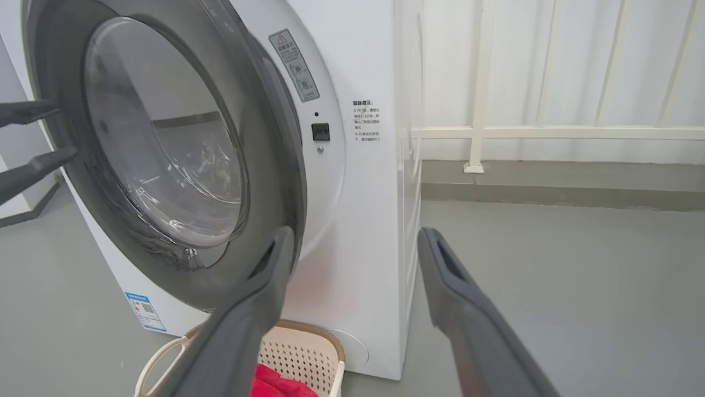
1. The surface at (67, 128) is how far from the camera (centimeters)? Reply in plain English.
That's 46.2 cm.
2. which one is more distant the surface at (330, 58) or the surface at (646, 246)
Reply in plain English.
Probably the surface at (646, 246).
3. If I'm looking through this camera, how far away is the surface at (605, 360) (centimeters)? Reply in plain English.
Roughly 59.0 cm from the viewpoint.
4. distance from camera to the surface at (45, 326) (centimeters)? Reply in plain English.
That's 78.2 cm.
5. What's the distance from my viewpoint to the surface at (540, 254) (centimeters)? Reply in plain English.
About 90.2 cm from the camera.
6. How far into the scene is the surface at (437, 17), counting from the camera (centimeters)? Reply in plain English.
I'd estimate 119.0 cm.
